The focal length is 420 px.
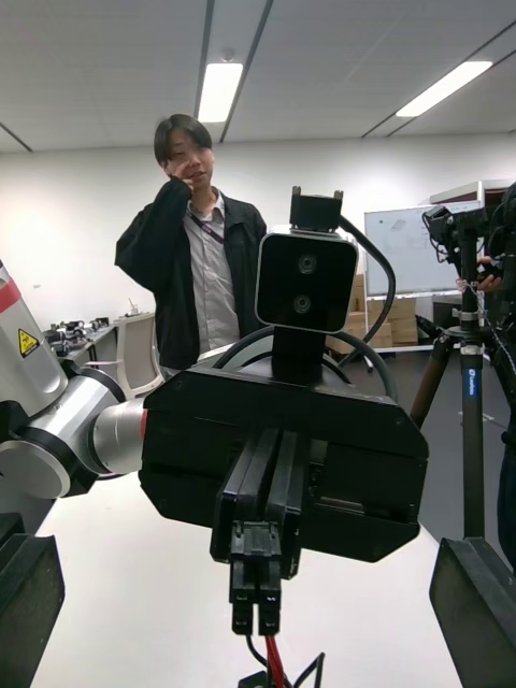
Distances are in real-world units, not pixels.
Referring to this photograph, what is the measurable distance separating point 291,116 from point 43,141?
8.914ft

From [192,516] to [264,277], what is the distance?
0.104m

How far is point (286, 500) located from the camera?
116 mm

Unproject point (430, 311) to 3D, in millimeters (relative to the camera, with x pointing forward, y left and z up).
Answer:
(4643, -1966, 375)

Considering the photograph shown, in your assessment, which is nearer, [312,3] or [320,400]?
[320,400]

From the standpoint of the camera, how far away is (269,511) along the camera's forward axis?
0.374ft

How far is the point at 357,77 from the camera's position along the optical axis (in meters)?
3.849

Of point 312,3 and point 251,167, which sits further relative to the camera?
point 251,167

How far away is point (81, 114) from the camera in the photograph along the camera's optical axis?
13.288 ft

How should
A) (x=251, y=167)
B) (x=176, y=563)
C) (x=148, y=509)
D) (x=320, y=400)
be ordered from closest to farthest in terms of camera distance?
(x=320, y=400)
(x=176, y=563)
(x=148, y=509)
(x=251, y=167)

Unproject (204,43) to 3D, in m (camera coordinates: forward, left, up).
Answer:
(3.118, 0.352, 2.252)

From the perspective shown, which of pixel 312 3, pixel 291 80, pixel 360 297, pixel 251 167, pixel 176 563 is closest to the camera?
pixel 176 563

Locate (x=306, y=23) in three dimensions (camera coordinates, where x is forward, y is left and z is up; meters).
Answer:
(3.024, -0.397, 2.334)

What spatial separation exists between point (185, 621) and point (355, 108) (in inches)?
198.00

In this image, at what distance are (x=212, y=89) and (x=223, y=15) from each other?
0.951 m

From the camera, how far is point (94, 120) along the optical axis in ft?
13.781

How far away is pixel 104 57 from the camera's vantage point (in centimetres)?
318.6

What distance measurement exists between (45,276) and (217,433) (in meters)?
5.061

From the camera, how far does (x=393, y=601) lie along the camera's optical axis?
22.85 inches

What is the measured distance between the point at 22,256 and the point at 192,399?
5198mm

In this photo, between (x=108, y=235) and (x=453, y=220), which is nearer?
(x=453, y=220)

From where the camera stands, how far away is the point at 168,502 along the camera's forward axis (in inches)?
6.89

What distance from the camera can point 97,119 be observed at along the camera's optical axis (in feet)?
13.715
